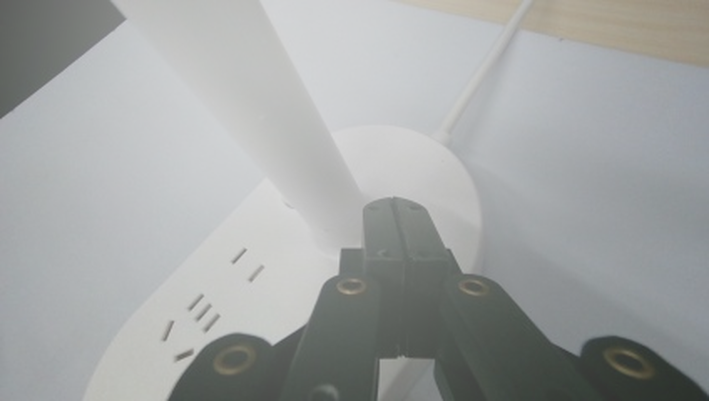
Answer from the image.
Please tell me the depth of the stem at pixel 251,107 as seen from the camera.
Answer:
7.7cm
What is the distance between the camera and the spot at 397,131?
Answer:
15.5cm
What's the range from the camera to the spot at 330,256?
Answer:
13.2cm
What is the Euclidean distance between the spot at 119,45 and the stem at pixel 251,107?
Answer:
37.4cm
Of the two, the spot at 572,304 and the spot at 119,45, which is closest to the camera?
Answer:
The spot at 572,304
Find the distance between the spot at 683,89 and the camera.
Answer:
15.4cm
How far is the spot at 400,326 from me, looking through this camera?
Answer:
7.5cm
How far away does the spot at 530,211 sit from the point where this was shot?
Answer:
15.0cm
